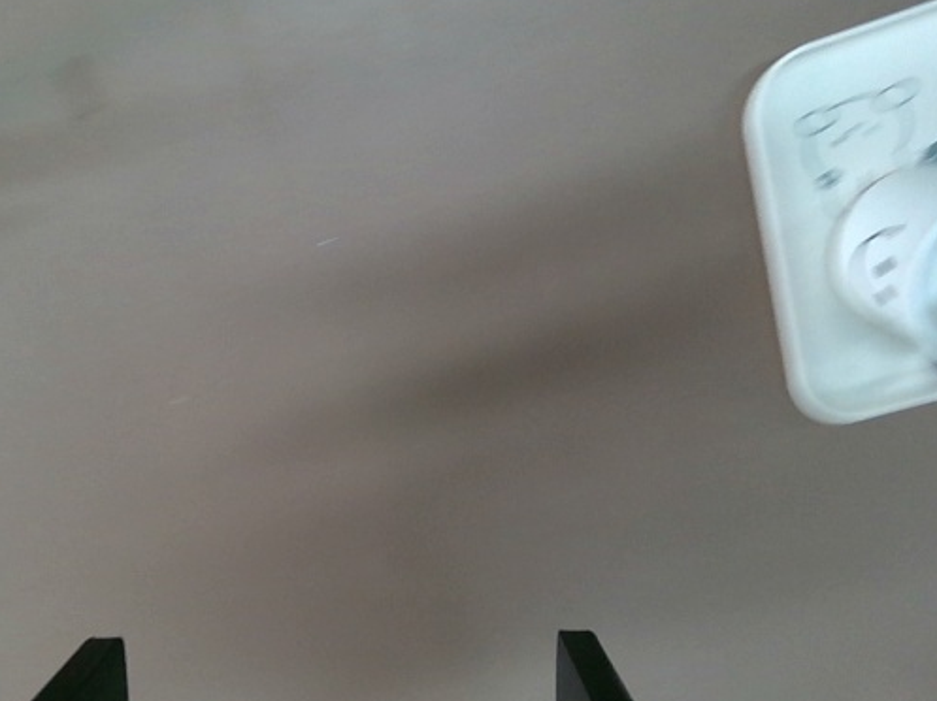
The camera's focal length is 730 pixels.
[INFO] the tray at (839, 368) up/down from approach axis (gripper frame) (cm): up 4
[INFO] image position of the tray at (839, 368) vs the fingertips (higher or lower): higher
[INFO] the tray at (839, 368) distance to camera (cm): 43
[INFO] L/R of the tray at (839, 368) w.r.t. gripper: right
